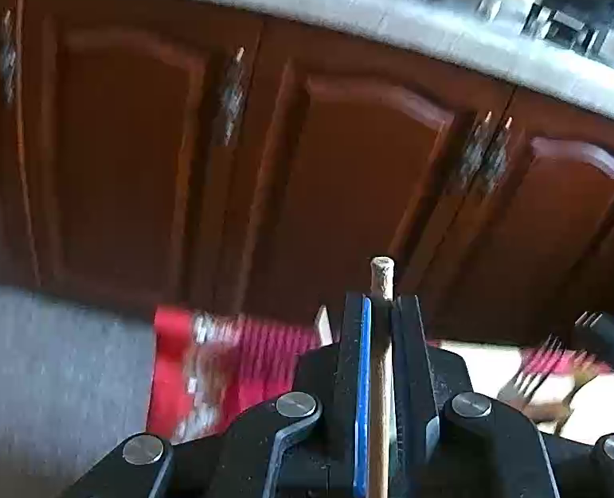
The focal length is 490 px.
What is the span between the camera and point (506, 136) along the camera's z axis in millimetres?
750

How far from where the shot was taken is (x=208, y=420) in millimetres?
435

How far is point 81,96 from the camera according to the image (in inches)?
28.50

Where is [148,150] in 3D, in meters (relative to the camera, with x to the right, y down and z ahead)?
(-0.271, -0.159, 0.789)

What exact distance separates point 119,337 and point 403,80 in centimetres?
82.4

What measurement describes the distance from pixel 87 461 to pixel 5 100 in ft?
2.223

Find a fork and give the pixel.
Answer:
(531, 375)

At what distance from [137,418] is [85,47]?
0.707 m

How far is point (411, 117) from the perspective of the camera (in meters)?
0.736

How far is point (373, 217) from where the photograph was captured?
34.12 inches

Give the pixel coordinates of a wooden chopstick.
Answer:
(380, 439)

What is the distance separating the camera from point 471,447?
7.4 centimetres

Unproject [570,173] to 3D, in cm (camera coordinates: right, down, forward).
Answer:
(47.8, -13.1, 79.4)

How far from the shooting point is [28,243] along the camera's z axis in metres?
0.928

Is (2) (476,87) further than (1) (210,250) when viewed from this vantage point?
No

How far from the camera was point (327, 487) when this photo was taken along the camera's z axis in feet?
0.229

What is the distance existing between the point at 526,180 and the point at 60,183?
33.85 inches

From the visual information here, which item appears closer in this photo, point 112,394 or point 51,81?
point 51,81
